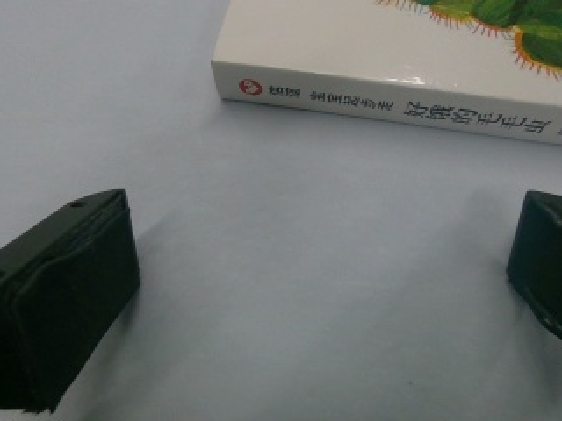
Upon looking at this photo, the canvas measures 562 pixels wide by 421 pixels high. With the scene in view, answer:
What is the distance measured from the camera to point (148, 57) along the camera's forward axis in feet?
0.401

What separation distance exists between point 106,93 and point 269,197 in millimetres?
61

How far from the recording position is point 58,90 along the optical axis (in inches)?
4.61

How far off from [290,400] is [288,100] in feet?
0.254

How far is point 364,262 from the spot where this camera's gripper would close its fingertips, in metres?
0.021

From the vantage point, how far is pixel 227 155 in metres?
0.107

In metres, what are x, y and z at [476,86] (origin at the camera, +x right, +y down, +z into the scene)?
(0.050, -0.032, 0.095)

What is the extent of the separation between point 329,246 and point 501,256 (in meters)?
0.043

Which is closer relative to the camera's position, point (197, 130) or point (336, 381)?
point (336, 381)

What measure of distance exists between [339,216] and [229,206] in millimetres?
29

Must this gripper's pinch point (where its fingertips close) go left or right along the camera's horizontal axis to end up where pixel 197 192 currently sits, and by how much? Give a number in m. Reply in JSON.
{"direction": "left", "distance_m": 0.037}

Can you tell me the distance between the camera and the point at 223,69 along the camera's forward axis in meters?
0.103

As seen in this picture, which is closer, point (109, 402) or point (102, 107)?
point (109, 402)

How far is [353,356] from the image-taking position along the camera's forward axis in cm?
8.4

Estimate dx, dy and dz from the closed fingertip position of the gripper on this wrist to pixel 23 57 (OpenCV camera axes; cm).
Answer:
(-9.7, -5.5, 1.1)

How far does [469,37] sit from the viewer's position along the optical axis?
4.01 inches

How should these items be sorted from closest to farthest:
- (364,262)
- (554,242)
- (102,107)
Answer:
(554,242), (364,262), (102,107)

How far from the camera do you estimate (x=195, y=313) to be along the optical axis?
89 millimetres

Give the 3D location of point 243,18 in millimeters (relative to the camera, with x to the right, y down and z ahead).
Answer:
(-10, -54, 106)

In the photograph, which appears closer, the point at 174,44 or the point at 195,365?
the point at 195,365

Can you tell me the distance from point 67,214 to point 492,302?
0.306 feet

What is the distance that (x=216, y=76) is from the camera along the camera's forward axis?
10.6 centimetres

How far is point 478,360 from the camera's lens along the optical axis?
8.3 cm

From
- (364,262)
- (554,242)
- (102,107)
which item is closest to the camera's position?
(554,242)

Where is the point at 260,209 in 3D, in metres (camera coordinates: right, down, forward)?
(-0.005, 0.000, 0.100)

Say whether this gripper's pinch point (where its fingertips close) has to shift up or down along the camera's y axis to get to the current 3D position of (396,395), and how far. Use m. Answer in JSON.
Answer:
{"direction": "down", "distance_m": 0.034}
